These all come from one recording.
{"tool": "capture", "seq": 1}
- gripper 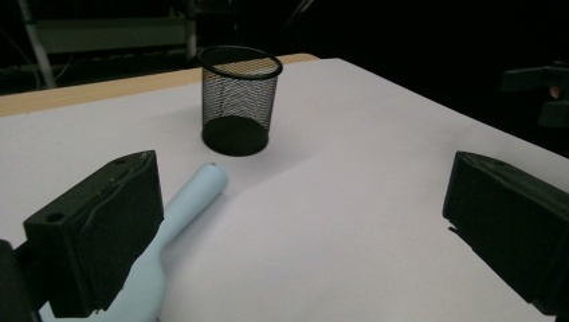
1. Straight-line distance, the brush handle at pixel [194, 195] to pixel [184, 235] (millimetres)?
Best guess: 34 mm.
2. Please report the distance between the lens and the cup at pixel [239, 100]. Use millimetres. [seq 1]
Somewhere near 295 mm.
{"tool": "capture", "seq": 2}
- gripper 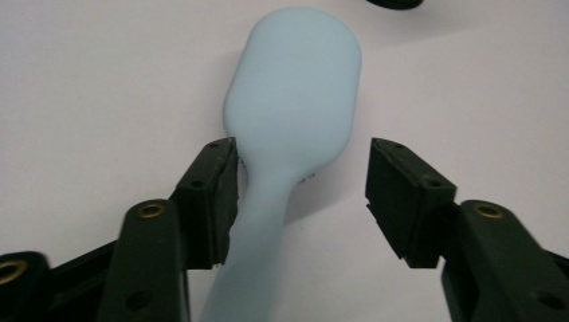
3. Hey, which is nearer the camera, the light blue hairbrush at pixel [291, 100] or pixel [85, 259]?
pixel [85, 259]
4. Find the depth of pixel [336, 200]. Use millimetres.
172 mm or so.
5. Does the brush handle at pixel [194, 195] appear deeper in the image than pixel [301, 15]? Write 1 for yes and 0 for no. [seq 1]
0
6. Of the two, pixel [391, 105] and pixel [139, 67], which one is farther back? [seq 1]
Pixel [139, 67] is the more distant one.
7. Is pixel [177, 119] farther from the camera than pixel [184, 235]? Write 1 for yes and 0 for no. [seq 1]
1
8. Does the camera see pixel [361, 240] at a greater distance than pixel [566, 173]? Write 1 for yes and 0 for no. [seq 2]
0
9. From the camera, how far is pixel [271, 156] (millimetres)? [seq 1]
Pixel [271, 156] sits about 347 mm away.
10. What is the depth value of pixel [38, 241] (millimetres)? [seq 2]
It's 137 mm away.
